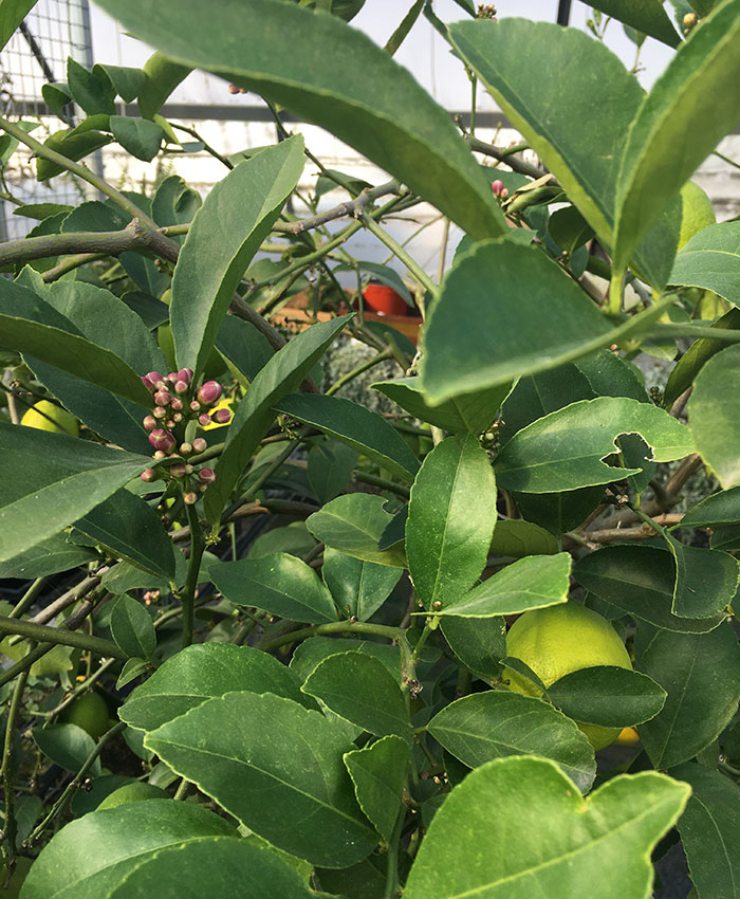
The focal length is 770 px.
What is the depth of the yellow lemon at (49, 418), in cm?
63.0
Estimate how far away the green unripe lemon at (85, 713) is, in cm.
52.7
